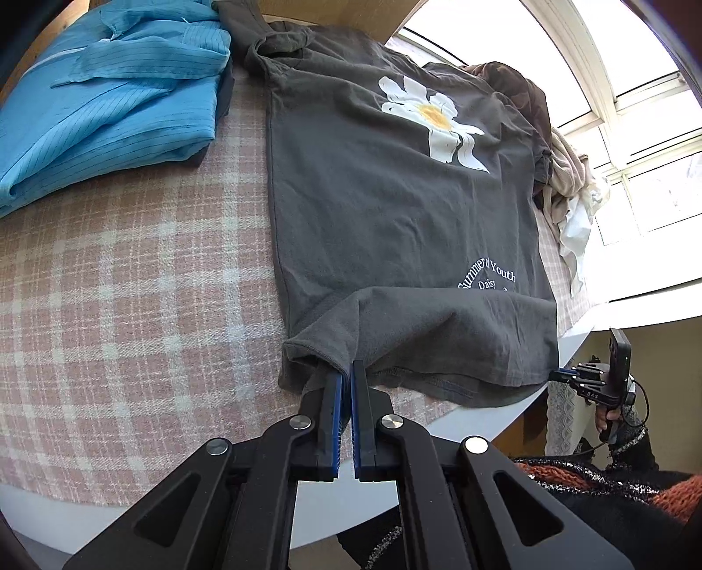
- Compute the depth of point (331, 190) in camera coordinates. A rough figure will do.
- 20 centimeters
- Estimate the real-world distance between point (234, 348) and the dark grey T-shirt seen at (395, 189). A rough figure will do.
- 19 centimeters
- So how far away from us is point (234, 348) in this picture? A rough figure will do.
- 15 centimeters
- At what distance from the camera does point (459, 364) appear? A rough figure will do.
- 23 centimeters
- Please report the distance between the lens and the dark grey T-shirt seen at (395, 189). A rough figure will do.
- 24 centimeters
